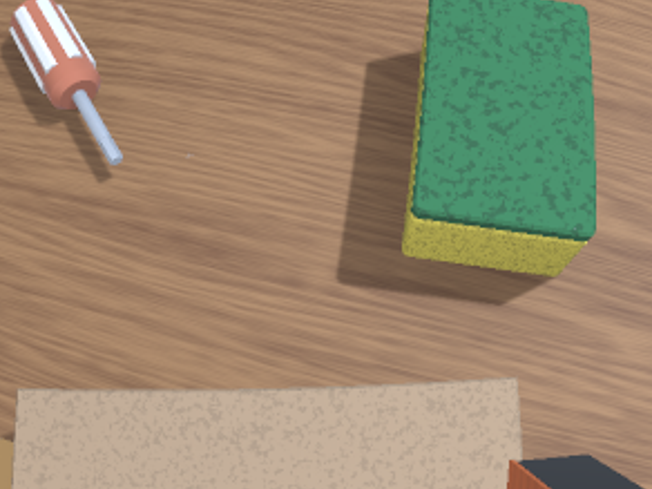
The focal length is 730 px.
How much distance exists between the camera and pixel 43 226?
254 mm

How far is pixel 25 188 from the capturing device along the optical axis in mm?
259

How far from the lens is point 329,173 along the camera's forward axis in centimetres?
25.9

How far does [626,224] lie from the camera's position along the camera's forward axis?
0.251 m

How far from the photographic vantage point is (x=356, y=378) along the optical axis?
0.234m

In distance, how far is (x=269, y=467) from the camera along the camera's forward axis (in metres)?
0.179

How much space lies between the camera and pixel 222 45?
0.279 metres

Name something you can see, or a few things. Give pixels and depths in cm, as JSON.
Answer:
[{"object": "sponge", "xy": [503, 132], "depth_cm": 21.8}, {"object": "screwdriver", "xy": [61, 63], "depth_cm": 25.2}]
